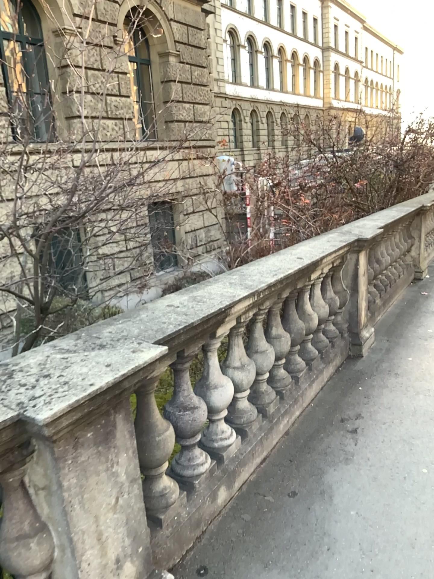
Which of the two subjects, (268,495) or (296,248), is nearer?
(268,495)

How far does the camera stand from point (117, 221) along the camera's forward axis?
229cm

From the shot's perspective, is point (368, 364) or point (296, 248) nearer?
point (296, 248)

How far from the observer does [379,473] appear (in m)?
2.57

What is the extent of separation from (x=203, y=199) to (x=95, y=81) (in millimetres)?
1269

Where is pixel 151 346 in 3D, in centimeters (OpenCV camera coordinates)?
(-22, 21, 163)

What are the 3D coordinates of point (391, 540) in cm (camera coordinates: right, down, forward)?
(77, 113, 212)

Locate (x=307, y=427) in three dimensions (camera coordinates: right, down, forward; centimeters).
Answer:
(57, 91, 304)

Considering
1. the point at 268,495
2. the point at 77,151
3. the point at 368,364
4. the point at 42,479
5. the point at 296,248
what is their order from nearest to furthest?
the point at 42,479 < the point at 77,151 < the point at 268,495 < the point at 296,248 < the point at 368,364

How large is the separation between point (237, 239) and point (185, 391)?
2281 mm

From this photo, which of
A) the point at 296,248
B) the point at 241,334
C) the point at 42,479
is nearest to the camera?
the point at 42,479

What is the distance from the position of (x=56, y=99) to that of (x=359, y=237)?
2.66 m

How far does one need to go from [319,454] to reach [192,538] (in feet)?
3.11

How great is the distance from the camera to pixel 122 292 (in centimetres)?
243

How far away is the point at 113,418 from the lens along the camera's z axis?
1533 mm

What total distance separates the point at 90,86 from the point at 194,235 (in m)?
1.24

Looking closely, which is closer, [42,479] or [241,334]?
[42,479]

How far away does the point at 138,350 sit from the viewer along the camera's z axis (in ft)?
5.15

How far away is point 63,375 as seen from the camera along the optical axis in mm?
1385

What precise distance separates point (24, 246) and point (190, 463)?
1.21 m

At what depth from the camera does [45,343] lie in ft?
5.49

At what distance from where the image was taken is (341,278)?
393 centimetres

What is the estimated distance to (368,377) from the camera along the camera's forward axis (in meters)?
3.74
